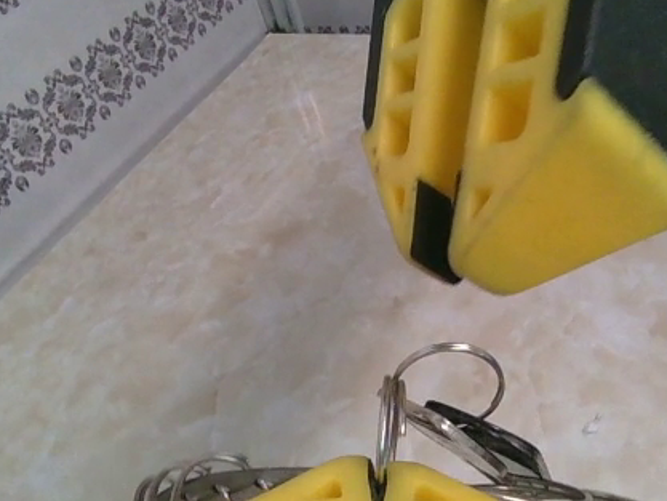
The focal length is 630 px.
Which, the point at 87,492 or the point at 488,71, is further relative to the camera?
the point at 87,492

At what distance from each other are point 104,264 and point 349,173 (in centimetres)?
22.6

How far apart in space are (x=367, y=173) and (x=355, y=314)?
16.1 cm

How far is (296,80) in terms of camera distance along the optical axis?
28.16 inches

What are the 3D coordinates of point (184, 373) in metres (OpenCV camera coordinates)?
(-0.102, 0.086, 0.441)

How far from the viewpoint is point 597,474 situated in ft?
1.035

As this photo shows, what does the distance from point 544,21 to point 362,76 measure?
610mm

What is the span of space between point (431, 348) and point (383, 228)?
139 millimetres

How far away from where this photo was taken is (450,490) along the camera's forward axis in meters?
0.079

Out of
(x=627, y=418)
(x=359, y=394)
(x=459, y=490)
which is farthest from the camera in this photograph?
(x=359, y=394)

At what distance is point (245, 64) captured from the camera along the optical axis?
77.6 centimetres

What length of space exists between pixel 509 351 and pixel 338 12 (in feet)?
1.987

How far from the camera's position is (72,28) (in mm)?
635

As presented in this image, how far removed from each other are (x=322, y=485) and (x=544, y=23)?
74mm

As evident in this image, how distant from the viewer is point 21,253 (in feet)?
1.990

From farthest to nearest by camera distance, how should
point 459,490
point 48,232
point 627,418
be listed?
point 48,232 → point 627,418 → point 459,490

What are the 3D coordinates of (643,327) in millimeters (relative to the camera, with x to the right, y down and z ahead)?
(190, 47, 371)

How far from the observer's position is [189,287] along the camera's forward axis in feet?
1.659

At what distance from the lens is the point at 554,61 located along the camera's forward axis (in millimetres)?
90

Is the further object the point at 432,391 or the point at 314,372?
the point at 314,372

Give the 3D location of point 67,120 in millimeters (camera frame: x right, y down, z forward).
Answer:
(-263, -128, 644)

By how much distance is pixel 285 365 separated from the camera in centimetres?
42.4

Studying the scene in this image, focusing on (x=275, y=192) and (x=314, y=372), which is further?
(x=275, y=192)
